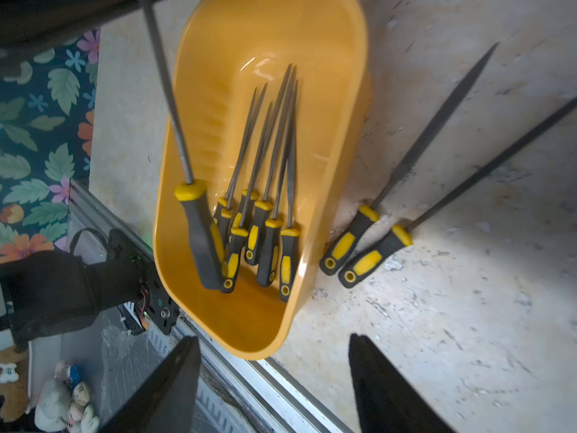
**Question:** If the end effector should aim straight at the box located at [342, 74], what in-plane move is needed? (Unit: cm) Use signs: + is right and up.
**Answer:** [5.5, 9.3]

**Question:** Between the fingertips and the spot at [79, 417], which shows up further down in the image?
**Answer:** the spot at [79, 417]

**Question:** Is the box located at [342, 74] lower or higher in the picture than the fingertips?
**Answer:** higher

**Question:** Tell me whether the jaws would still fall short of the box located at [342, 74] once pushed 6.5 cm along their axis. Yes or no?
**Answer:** yes

